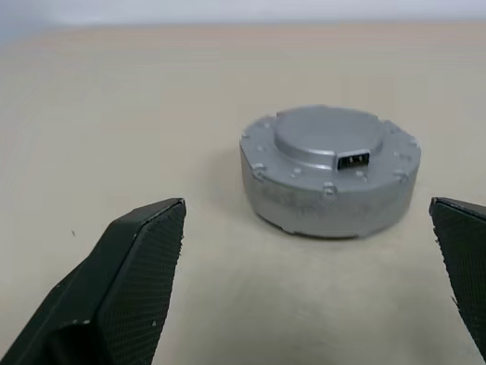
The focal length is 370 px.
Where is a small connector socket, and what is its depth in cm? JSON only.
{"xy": [353, 159], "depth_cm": 17.5}
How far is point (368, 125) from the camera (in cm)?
19.5
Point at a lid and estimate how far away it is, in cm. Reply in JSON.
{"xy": [328, 182], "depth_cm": 16.8}
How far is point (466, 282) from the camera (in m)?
0.084
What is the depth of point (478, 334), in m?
0.079
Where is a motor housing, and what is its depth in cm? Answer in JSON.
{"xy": [326, 204], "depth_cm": 16.8}
